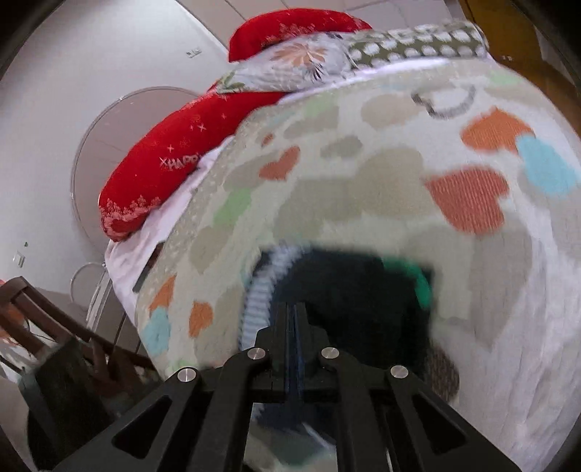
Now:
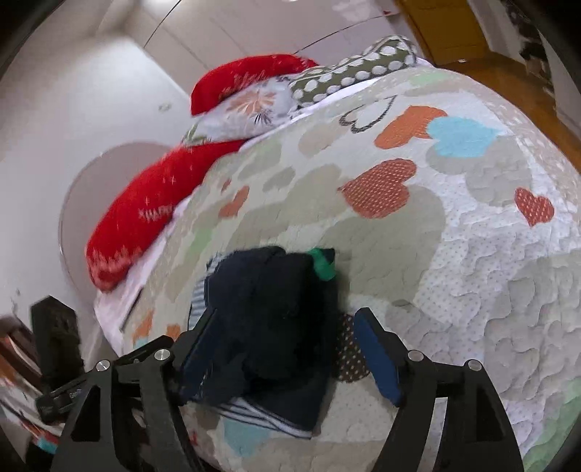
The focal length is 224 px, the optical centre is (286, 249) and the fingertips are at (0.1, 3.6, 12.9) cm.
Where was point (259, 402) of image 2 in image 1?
[328, 431]
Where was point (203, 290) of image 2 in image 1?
[268, 286]
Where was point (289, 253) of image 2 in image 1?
[388, 270]
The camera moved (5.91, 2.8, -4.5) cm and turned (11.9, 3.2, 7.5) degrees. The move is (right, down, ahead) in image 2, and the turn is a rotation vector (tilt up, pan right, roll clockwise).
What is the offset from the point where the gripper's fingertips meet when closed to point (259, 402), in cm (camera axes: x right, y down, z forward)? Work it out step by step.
In image 1: (328, 431)
Lens distortion: too large to triangulate
Depth by eye: about 12.0 cm
Right of the camera: about -1.8 cm
Down from the camera: about 9.9 cm
Offset = (right, down, depth) - fingertips = (-1.8, 9.9, 12.0) - (0.1, 3.6, 12.9) = (-1.9, 6.3, -0.9) cm
Between the fingers? no
